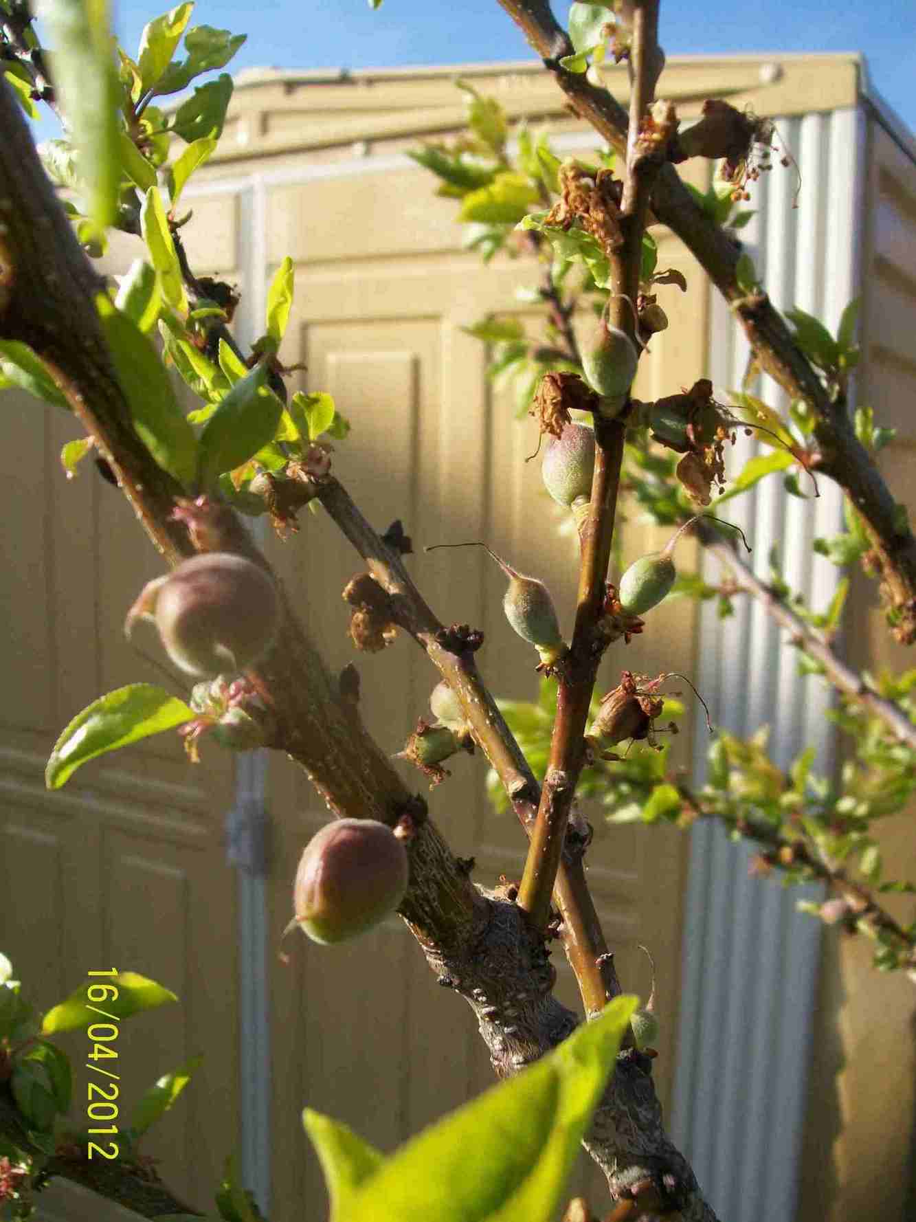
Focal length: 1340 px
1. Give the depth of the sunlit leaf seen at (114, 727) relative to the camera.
190mm
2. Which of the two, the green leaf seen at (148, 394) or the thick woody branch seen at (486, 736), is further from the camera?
the thick woody branch
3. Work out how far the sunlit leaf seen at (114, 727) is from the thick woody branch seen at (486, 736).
66mm
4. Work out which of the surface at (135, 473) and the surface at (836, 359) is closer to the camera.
the surface at (135, 473)
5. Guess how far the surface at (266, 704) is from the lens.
180mm
